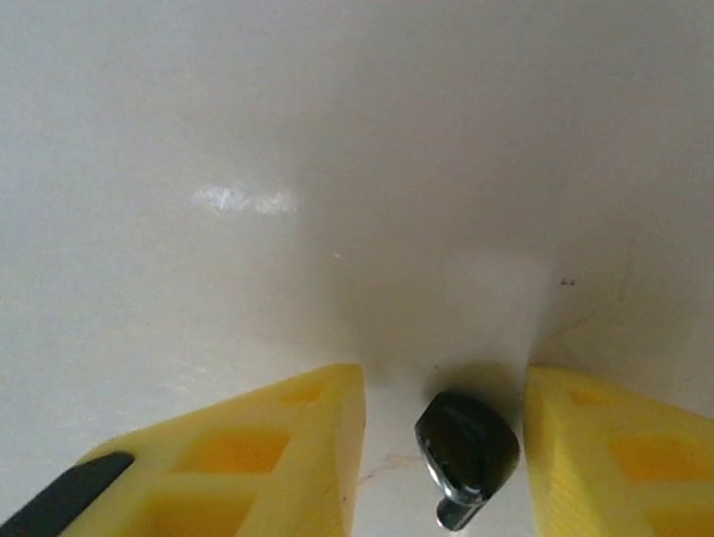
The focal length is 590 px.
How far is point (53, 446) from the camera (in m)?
0.12
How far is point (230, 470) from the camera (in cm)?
6.9
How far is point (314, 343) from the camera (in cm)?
9.4
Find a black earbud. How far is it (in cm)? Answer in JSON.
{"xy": [466, 449], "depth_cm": 9.0}
